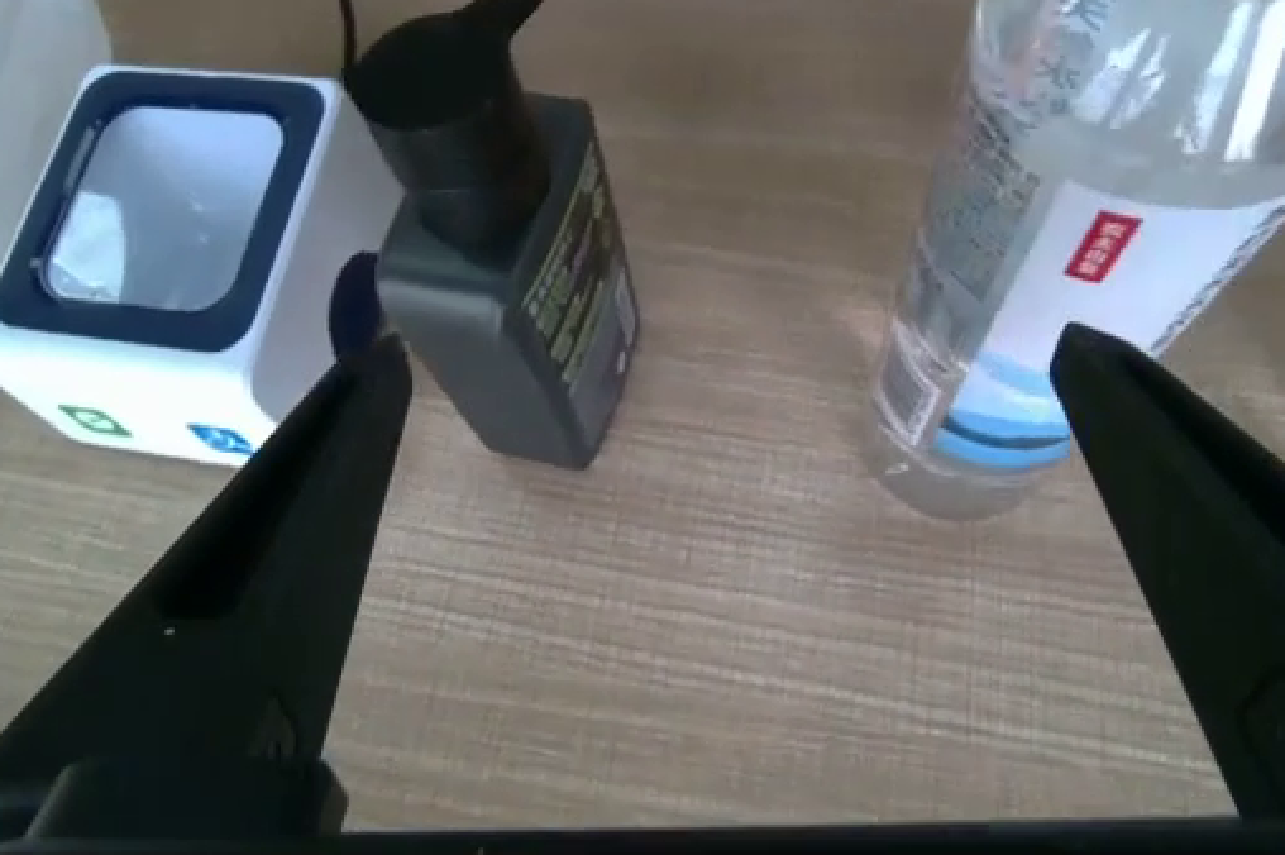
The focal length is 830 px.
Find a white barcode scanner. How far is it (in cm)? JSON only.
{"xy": [178, 299], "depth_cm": 23.2}
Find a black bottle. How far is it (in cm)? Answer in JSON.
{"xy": [504, 276], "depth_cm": 17.4}
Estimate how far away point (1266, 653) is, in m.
0.076
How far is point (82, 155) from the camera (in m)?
0.252
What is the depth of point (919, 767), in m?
0.217
